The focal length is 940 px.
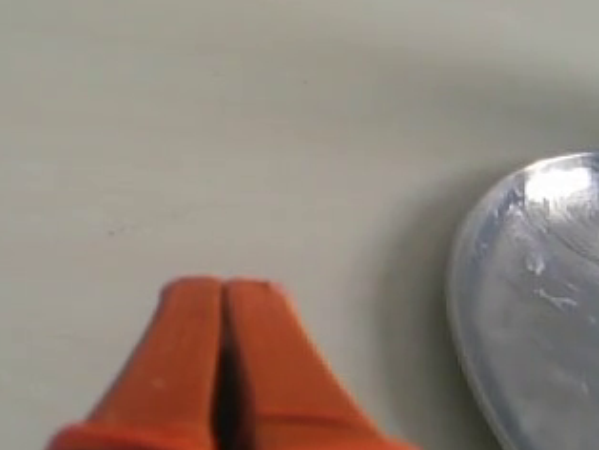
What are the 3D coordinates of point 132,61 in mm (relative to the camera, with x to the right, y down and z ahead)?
(-84, -82, 463)

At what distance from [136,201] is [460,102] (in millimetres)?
194

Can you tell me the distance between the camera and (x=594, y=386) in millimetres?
362

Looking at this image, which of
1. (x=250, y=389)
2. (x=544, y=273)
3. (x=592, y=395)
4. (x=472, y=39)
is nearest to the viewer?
(x=250, y=389)

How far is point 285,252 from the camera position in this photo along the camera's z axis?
384 millimetres

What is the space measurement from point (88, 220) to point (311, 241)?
0.092 meters

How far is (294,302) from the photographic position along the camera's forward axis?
0.365 meters

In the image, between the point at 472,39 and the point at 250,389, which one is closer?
the point at 250,389

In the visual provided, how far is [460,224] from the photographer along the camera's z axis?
0.419 metres

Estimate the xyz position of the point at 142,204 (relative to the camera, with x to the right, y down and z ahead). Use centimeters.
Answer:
(-6.5, -0.8, 38.7)

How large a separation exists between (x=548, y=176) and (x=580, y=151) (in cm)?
2.7

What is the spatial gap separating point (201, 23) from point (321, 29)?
0.069 metres

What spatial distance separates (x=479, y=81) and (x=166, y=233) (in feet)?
0.725

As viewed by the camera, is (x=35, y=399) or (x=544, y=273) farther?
(x=544, y=273)

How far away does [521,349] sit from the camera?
1.212 ft

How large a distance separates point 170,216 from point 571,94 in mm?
252

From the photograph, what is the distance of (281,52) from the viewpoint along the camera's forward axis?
0.498 meters

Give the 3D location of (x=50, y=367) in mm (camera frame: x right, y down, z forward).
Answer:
(-84, 48, 320)

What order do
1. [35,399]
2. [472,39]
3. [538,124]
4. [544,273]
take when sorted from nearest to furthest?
[35,399]
[544,273]
[538,124]
[472,39]

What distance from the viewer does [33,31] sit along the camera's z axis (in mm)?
465

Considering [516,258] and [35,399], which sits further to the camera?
[516,258]

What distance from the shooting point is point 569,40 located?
1.873 ft

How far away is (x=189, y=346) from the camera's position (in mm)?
98
